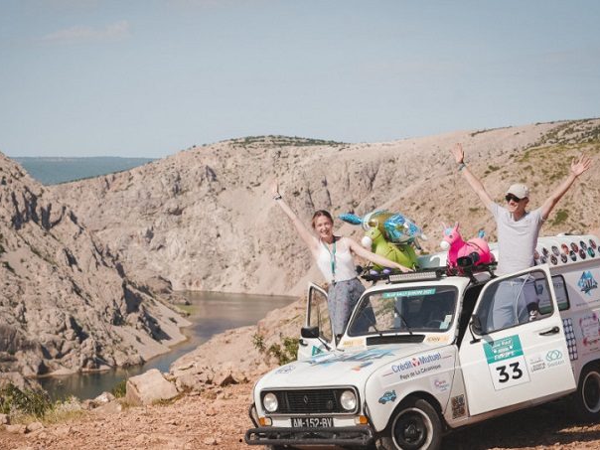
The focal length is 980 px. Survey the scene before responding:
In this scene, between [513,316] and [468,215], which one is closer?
[513,316]

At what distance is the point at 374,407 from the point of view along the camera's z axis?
377 inches

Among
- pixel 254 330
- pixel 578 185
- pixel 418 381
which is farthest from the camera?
pixel 578 185

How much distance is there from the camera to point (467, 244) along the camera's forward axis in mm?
12013

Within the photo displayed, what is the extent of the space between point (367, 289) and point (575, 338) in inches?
99.1

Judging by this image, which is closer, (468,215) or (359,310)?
(359,310)

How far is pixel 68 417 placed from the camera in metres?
16.1

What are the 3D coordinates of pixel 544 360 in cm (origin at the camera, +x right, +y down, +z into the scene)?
(270, 149, 1087)

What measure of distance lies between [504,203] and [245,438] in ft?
204

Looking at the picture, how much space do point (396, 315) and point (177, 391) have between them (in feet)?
25.4

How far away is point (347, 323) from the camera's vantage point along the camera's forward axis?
11.5 m

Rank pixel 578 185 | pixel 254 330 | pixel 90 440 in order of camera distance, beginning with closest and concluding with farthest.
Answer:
pixel 90 440 → pixel 254 330 → pixel 578 185

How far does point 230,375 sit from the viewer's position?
18.7 m

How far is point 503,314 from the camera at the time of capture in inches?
426

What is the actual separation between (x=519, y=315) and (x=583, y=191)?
194 feet

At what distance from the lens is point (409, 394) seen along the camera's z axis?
32.6ft

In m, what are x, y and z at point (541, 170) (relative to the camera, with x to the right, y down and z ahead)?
(17.85, -4.03, 72.88)

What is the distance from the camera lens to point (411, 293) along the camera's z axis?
10.9 m

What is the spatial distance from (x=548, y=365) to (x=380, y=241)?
283 cm

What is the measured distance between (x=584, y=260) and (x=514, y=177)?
202 ft

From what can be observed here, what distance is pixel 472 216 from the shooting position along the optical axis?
71.2 metres

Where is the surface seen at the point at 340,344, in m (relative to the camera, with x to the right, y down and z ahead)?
(0.46, 1.35, 11.16)

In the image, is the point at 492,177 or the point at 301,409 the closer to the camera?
the point at 301,409
